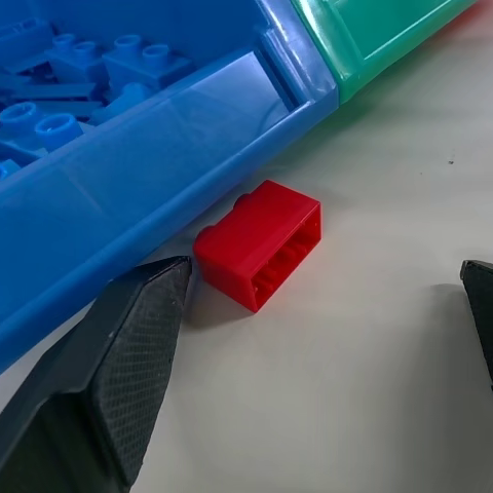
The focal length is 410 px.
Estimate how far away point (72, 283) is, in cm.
7.4
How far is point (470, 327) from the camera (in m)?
0.102
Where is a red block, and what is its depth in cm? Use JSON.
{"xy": [250, 252], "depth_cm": 10.3}
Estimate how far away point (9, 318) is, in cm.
6.9
